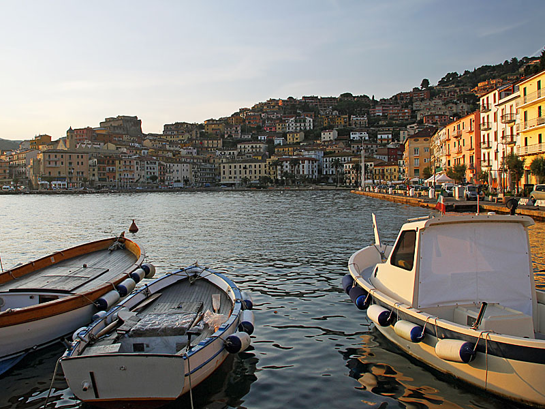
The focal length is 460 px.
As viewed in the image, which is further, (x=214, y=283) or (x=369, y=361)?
(x=214, y=283)

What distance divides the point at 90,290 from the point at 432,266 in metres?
6.53

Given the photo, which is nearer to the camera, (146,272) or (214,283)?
(214,283)

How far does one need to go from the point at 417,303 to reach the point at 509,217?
1913mm

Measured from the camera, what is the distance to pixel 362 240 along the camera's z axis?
22.7 m

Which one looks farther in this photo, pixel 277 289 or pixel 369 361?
pixel 277 289

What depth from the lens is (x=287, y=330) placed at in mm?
9736

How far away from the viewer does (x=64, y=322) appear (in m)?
8.65

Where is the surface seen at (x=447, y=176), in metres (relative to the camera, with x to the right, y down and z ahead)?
(20.56, -3.33, 55.55)

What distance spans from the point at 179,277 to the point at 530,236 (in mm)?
18114

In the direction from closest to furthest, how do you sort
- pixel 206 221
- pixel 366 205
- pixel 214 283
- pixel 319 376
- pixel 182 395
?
pixel 182 395
pixel 319 376
pixel 214 283
pixel 206 221
pixel 366 205

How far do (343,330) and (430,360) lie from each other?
256 cm

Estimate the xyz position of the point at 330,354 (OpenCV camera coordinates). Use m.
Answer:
(1.05, 2.70, 8.44)

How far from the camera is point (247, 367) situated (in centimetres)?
793

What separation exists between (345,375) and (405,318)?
1349 millimetres

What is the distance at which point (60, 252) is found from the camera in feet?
42.8

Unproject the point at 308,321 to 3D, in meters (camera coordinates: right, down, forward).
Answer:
(0.80, 2.58, 10.30)

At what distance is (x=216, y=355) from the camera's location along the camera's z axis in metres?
6.88

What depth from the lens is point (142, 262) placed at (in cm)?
1268

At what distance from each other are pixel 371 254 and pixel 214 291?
399 cm

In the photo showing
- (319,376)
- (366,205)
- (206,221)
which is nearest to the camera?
(319,376)

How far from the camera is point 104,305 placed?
365 inches

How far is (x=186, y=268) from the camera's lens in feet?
35.6
